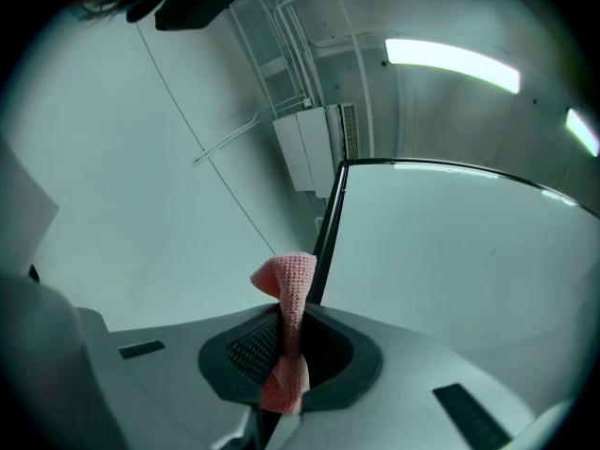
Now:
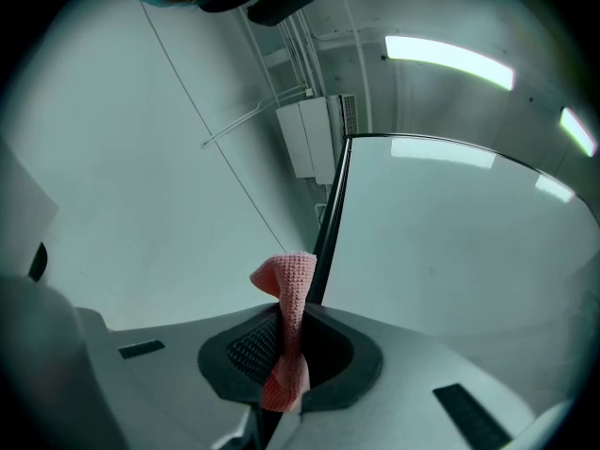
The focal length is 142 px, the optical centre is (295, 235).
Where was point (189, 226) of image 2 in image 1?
[181, 247]
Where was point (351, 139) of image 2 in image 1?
[348, 164]
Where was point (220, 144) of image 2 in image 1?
[214, 159]
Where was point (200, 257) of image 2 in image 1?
[193, 278]
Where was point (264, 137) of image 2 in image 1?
[261, 150]
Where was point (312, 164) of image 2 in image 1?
[311, 177]
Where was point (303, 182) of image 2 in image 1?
[303, 196]
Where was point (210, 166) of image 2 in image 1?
[202, 184]
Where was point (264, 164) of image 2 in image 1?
[261, 179]
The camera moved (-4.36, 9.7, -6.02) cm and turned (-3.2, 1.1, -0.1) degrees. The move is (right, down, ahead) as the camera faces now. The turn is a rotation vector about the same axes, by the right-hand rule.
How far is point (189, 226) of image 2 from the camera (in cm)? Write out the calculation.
Same point in image 1: (181, 247)
Lens distortion: too large to triangulate
Depth: about 83.3 cm
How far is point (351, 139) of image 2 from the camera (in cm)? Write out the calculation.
Same point in image 1: (348, 164)
Lens distortion: too large to triangulate
Depth: about 29.6 cm
